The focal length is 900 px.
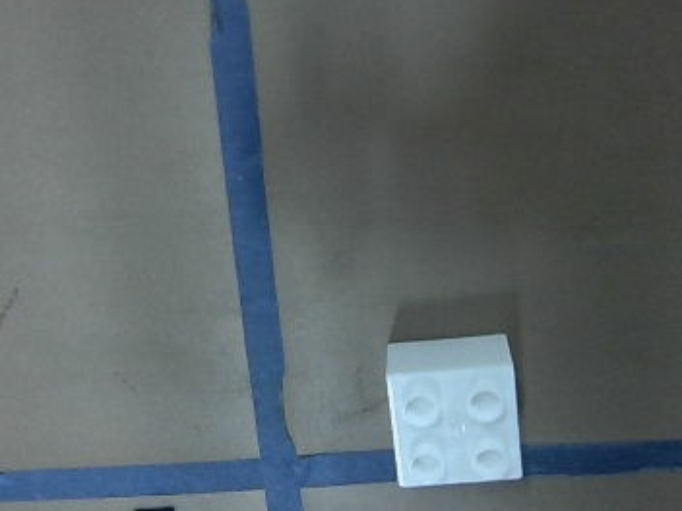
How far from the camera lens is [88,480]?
26.4cm

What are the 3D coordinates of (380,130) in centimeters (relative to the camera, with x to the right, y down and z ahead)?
(1.0, -3.1, 22.4)

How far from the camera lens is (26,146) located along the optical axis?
233 millimetres

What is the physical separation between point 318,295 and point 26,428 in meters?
0.093

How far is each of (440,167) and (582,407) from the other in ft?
0.253

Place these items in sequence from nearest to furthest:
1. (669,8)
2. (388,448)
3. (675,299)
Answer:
(669,8) < (675,299) < (388,448)

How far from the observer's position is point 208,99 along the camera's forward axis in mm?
225

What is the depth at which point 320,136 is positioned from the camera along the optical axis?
0.226 m

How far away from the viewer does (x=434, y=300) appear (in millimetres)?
238

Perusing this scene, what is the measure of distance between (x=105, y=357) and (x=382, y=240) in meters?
0.083

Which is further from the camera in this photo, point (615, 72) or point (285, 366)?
point (285, 366)

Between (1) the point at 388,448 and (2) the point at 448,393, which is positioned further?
(1) the point at 388,448

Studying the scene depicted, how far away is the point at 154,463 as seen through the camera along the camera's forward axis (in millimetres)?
260

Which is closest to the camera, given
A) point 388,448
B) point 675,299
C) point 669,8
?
point 669,8

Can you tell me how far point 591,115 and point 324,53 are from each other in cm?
6.8

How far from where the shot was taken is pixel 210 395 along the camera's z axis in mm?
252

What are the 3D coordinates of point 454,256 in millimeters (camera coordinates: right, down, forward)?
(30, 0, 233)

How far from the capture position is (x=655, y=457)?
0.246 metres

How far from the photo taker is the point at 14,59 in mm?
226

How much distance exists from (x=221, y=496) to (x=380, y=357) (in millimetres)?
63

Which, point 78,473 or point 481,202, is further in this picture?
point 78,473

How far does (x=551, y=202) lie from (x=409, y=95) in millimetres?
45

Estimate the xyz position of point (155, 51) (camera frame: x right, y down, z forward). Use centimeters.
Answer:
(-4.6, -5.1, 22.2)
